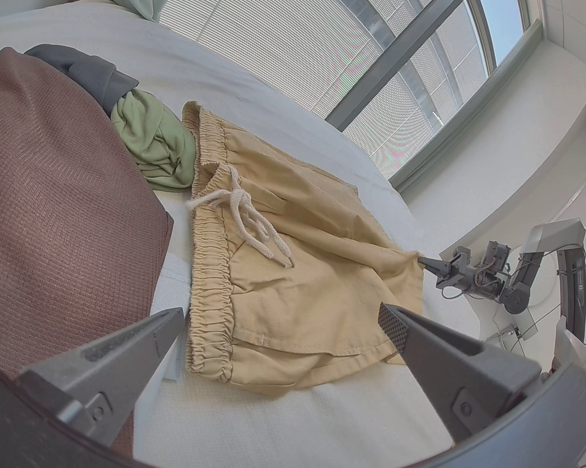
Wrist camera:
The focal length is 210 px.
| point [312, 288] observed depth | 210 millimeters |
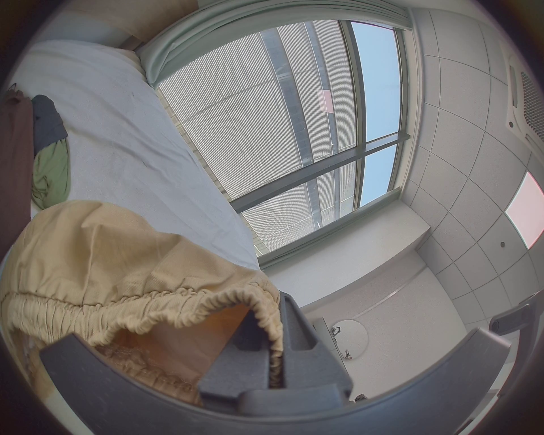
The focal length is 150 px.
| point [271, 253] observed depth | 2042 millimeters |
